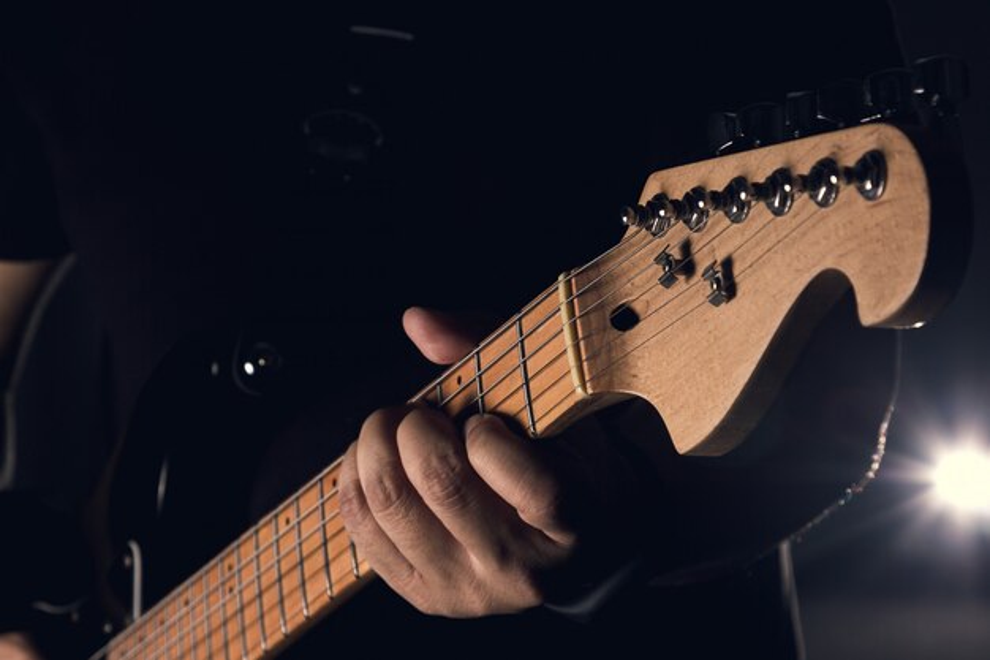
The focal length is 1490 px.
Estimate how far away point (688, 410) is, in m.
0.55
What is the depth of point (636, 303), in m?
0.57
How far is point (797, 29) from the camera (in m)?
0.67
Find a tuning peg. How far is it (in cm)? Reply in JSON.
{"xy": [941, 83], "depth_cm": 47.4}
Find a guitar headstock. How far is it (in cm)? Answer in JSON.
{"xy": [766, 269], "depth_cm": 52.2}
